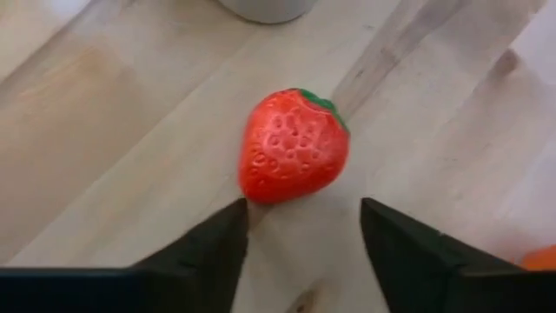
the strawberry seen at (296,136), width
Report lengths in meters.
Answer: 0.038
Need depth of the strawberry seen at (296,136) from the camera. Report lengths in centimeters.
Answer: 9.6
